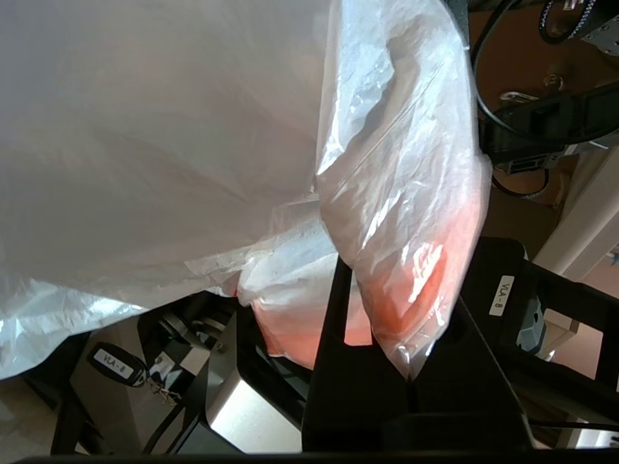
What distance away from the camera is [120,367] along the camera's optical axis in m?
0.457

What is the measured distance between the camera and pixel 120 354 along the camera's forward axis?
46.5 centimetres

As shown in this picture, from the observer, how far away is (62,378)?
20.09 inches

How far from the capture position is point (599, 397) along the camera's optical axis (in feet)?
0.901

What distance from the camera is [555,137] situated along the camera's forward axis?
443mm

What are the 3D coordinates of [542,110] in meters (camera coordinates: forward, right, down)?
(0.455, 0.266, -0.139)

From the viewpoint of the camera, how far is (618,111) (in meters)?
0.382

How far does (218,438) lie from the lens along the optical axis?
38.8 centimetres

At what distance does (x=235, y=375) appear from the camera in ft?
1.370

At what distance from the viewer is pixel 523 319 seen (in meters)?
0.297

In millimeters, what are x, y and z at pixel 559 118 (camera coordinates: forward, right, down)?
(438, 276, -125)

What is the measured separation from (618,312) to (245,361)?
1.118 feet

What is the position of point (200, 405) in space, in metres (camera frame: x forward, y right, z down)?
(0.400, -0.102, 0.164)

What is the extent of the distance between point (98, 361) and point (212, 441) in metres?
0.168

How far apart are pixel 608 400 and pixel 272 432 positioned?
309 mm
